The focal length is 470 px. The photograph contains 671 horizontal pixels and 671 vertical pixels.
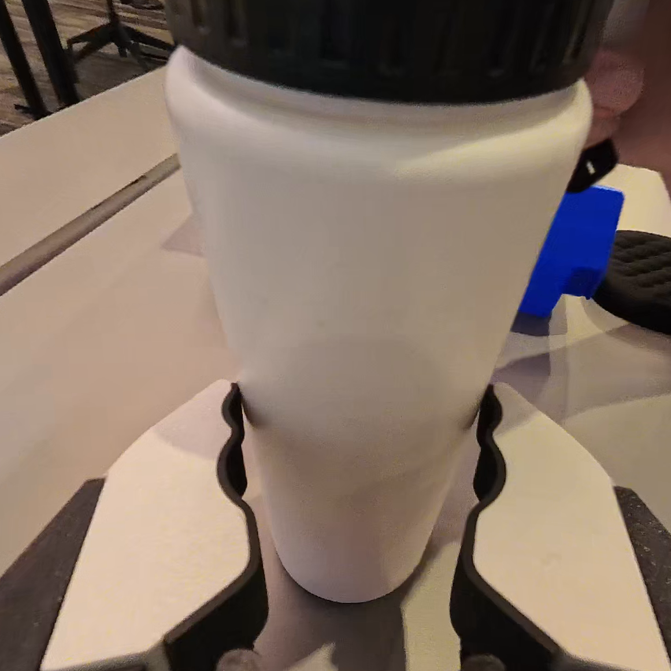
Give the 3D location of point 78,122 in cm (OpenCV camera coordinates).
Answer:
(-26.7, -21.3, 56.2)

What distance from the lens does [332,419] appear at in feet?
0.324

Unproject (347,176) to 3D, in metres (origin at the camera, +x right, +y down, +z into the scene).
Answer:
(0.002, -0.019, 0.064)

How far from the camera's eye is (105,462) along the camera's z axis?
23.5 centimetres

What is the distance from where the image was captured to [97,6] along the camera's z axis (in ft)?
13.520

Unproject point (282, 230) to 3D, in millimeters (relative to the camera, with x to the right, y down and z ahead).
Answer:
(-7, -14, 72)

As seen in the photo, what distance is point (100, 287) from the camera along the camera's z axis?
34.4 cm

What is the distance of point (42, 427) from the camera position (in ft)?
0.822

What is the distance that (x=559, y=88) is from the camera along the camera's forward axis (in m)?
0.066

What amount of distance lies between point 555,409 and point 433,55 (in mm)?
267

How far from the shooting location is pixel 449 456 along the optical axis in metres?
0.121

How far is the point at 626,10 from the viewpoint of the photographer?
161mm

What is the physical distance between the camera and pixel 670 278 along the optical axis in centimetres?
36.6
